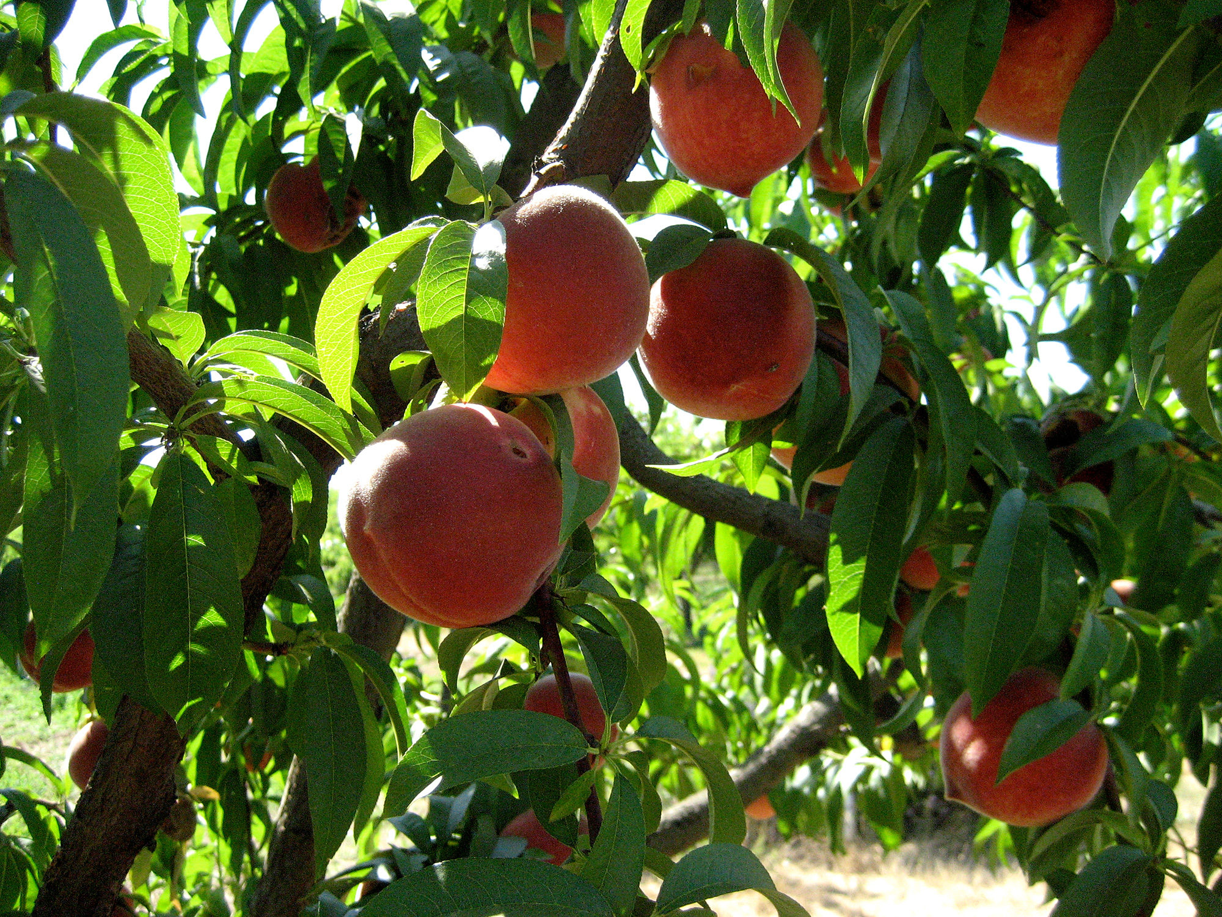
1. Please determine whether the green leaf located at (x=188, y=593) is closer to the camera than point (x=30, y=216). (yes/no)
No
2. Tell me if the peach located at (x=453, y=515) is farther away than point (x=222, y=449). (yes/no)
No
3. From this vantage point, how far off is point (x=135, y=148) (centimeters)?
Its depth is about 42.3 cm.
4. What's the as-the-crow-flies distance from the peach located at (x=453, y=515) to the green leaf located at (x=188, y=593) (centimeters)?
approx 10.5 cm
5. Estimate the distance between the camera and point (x=275, y=507). (Unit: centimeters)
It's about 60.1 cm away.
6. Can you estimate how far point (x=30, y=216) is from point (x=222, y=449) (centimeters)?
I get 18.4 cm.
